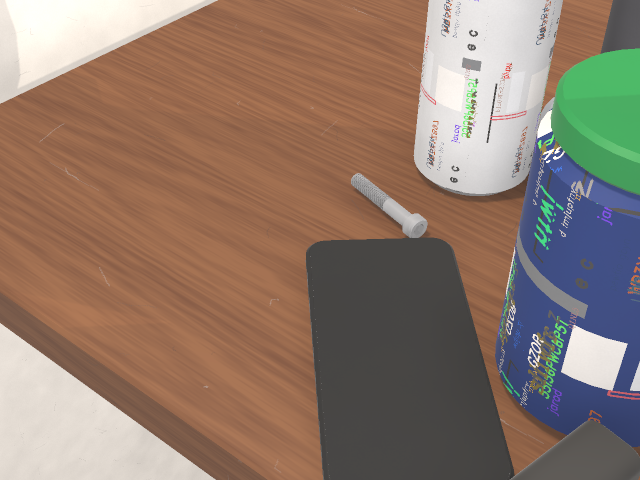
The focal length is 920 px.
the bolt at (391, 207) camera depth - 48 cm
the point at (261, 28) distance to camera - 65 cm
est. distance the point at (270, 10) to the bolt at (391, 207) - 26 cm
